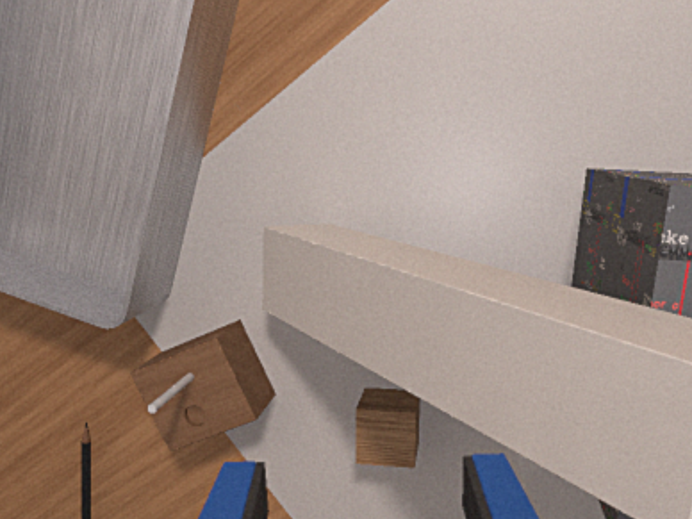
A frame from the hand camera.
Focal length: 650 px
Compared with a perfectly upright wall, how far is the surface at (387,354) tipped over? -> around 43°
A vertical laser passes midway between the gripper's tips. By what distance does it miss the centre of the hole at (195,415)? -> around 17cm
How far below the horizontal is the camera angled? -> around 75°
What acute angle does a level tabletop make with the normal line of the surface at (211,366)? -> around 90°
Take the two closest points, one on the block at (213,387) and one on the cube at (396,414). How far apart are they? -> around 6cm
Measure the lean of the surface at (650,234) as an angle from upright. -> around 0°
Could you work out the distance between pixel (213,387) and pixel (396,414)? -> around 11cm
